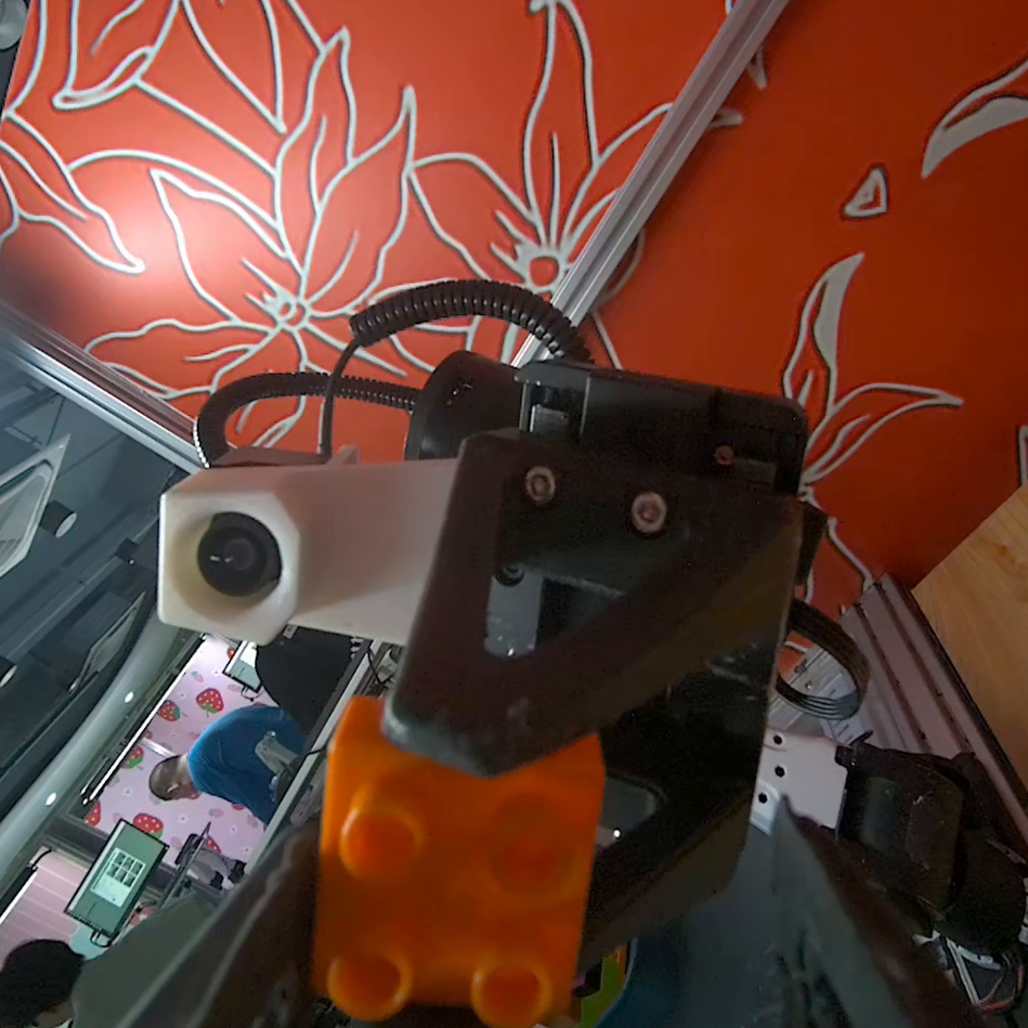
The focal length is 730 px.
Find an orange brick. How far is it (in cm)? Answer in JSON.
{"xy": [457, 859], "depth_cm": 8.5}
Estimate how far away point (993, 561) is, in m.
0.634
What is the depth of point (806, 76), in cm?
59.0
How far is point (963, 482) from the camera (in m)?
0.713
